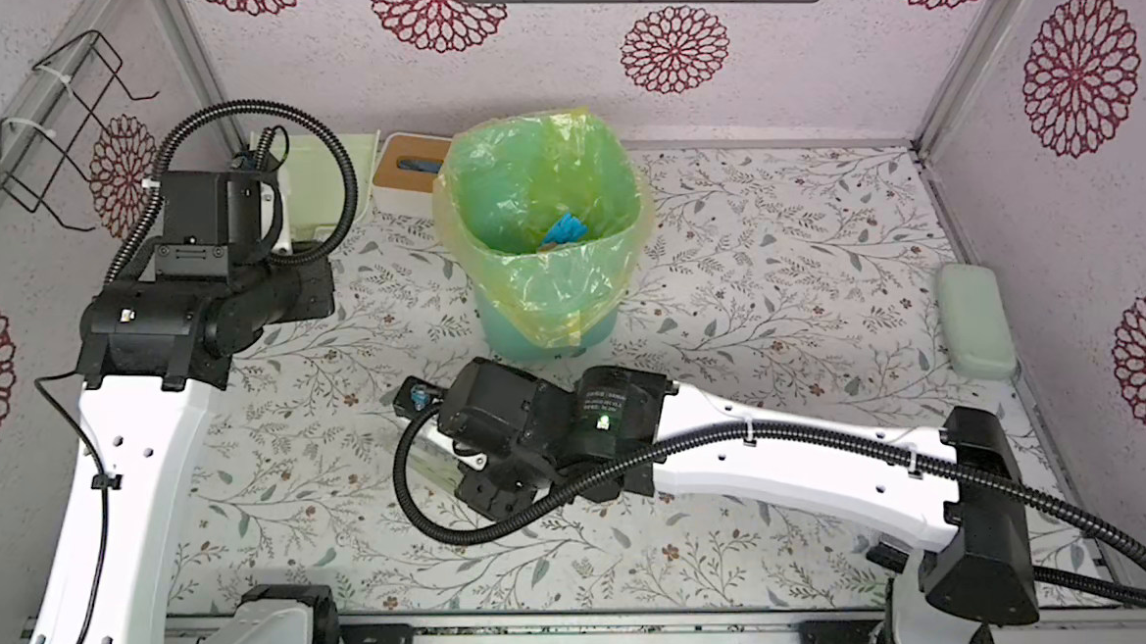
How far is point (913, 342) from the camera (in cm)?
100.6
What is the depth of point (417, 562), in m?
0.824
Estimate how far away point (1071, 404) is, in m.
0.958
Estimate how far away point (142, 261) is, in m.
0.496
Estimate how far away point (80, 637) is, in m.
0.374
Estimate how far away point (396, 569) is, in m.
0.822
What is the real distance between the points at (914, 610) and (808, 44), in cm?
82.1
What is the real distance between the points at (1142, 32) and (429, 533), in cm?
94.1
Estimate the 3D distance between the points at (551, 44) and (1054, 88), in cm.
70.1
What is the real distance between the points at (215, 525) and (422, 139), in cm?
60.9
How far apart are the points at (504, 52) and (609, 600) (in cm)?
77.3
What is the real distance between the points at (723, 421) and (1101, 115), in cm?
75.6
